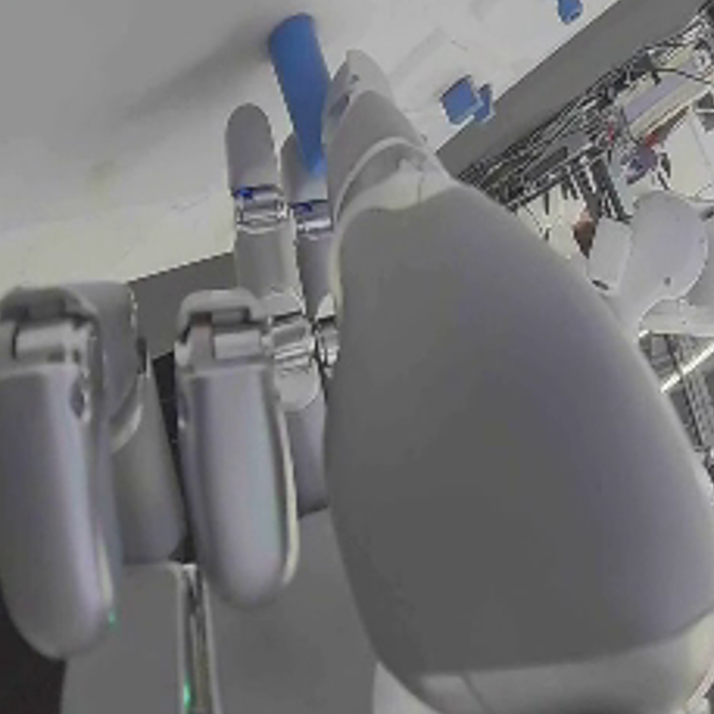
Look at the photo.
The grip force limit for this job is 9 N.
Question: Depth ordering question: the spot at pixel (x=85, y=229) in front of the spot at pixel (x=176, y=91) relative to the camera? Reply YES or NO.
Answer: NO

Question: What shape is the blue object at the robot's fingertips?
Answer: A cylinder

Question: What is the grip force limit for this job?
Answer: 9 N

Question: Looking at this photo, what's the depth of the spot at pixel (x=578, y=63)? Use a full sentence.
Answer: The picture puts the spot at pixel (x=578, y=63) at a depth of 359 mm.

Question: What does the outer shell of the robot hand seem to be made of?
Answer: It seems to be made of smooth grey plastic or painted metal.

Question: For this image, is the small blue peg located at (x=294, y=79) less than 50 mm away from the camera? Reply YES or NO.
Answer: NO

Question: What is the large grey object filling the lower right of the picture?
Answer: It is part of the robot's hand, leading up to its thumb.

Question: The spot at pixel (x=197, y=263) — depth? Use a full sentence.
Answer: The estimated depth of the spot at pixel (x=197, y=263) from the camera is 318 mm.

